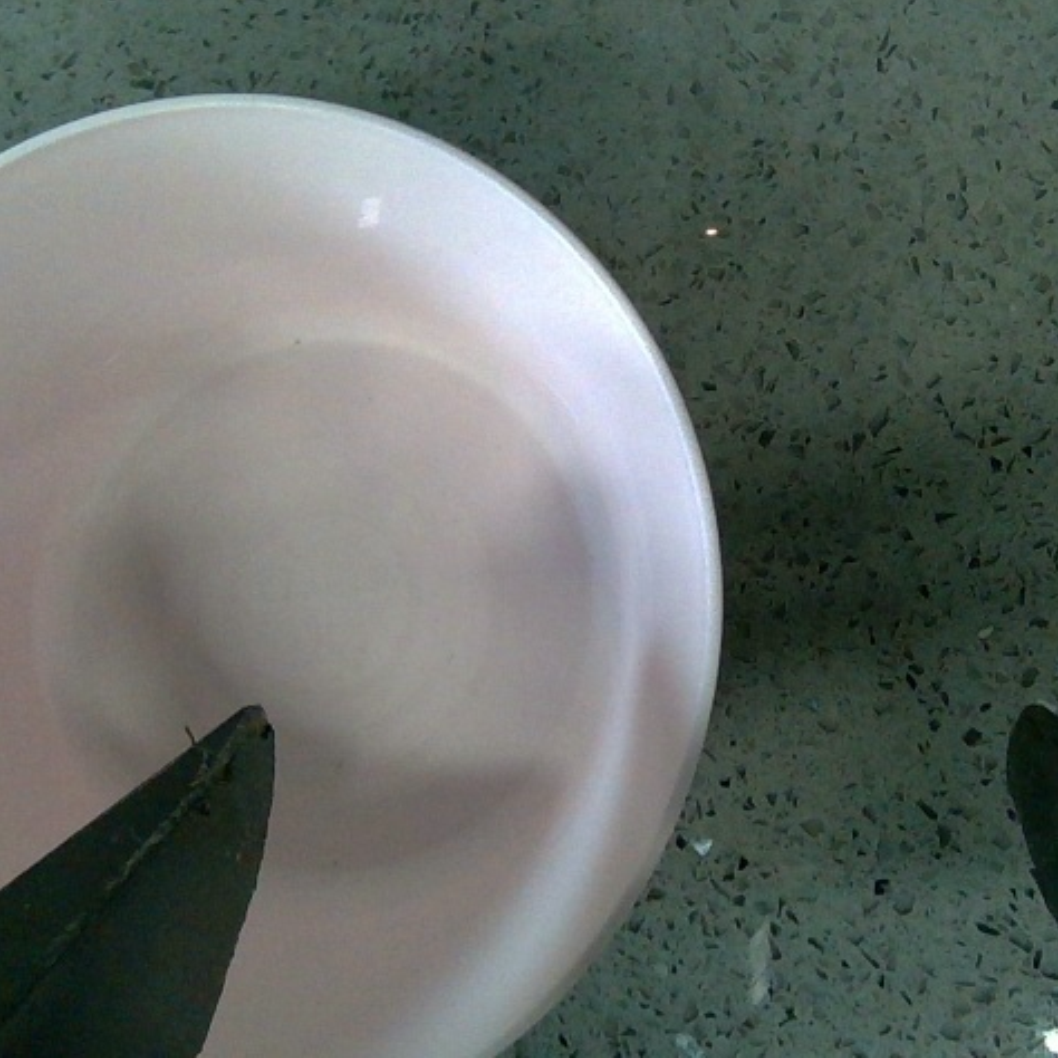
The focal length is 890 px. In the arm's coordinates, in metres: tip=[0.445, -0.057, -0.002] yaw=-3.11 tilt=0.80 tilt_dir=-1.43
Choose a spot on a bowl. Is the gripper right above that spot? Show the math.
Bowl: at (251, 405)
Where the gripper would land: (637, 732)
Offset right in the picture ≈ -0.062 m
Offset up in the picture ≈ 0.052 m
Picture right, in the arm's axes = (cos(yaw), sin(yaw)) = (cos(-3.11), sin(-3.11)) = (-1.000, -0.032)
Picture up, in the arm's axes = (-sin(yaw), cos(yaw)) = (0.032, -1.000)
Move = offset right × picture right + offset up × picture up = -0.062 × (-1.000, -0.032) + 0.052 × (0.032, -1.000) = (0.064, -0.050) m
Target = tip + move = (0.445, -0.057) + (0.064, -0.050) = (0.509, -0.107) m
Length of the move = √(0.064² + (-0.050)²) = 0.081 m
Lined up (within 0.02 m)? 0.081 ≥ 0.02, so no
